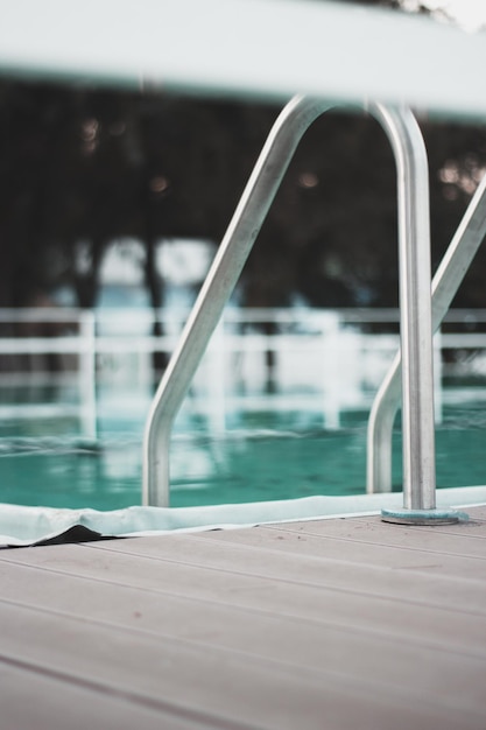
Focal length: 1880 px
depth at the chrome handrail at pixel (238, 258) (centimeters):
263.6
